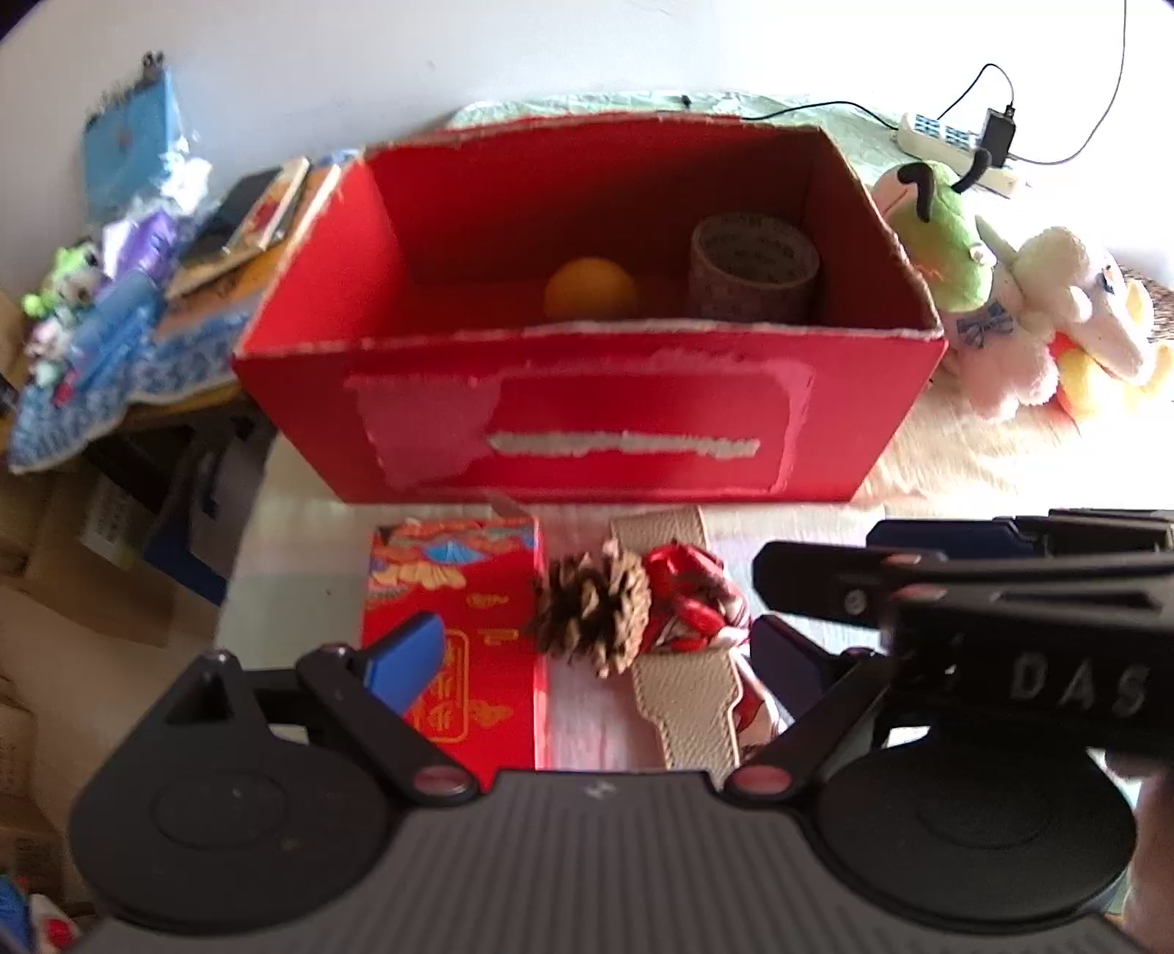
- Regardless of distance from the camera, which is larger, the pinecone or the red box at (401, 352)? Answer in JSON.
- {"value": "red box"}
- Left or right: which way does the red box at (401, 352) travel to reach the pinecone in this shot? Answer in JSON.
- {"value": "right"}
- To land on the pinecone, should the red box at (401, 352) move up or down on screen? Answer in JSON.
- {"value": "down"}
